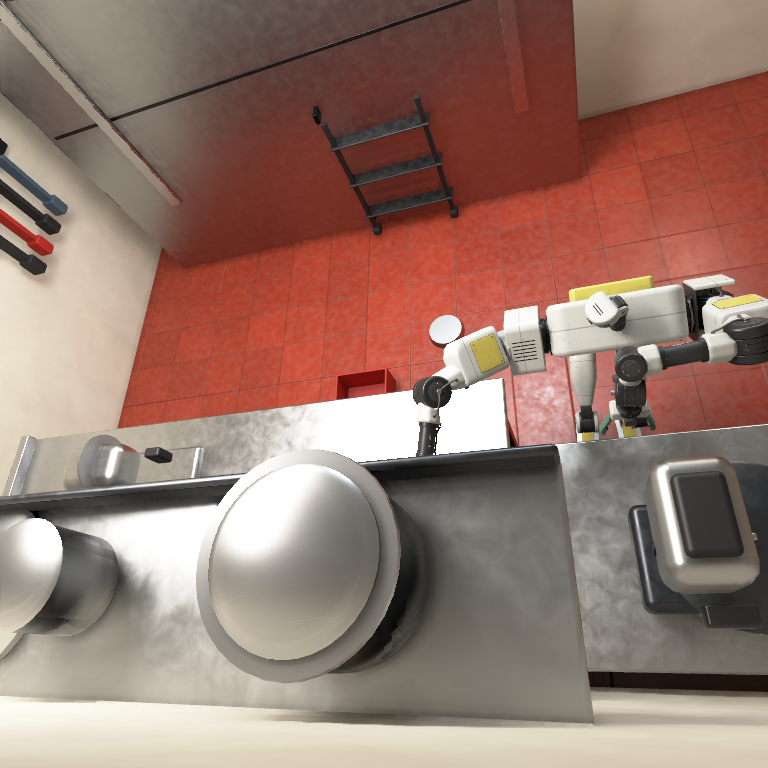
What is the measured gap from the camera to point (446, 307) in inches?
139.80

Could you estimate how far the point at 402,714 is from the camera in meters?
0.801

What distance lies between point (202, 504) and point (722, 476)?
115.5cm

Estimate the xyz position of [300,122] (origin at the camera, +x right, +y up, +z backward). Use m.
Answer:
(-0.487, 1.524, -3.300)

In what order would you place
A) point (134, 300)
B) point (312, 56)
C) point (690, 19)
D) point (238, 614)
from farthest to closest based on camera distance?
point (134, 300), point (690, 19), point (312, 56), point (238, 614)

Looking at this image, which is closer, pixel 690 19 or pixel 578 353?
pixel 578 353

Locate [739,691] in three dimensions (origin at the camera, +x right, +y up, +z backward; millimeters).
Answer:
(1403, -1214, -2235)

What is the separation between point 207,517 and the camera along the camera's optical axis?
1.051m

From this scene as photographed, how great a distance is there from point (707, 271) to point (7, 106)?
4.282 m

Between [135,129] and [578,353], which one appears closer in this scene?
[578,353]

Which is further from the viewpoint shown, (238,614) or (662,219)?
(662,219)

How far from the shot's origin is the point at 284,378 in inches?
146.94

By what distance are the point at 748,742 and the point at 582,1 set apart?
3697 mm

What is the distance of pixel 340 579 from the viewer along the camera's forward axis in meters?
0.698

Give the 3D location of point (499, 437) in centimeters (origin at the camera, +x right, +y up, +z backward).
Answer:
(43.3, -20.0, -212.1)

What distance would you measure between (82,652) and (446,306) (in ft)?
9.427

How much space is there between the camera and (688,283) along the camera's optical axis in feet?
5.786

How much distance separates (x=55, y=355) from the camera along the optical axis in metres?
3.623

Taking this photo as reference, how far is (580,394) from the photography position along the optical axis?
2378mm

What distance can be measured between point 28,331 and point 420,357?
2.401 metres

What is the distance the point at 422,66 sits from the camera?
2.979 metres

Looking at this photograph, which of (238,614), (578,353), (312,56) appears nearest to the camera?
(238,614)

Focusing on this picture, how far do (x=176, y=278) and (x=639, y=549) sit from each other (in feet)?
12.860
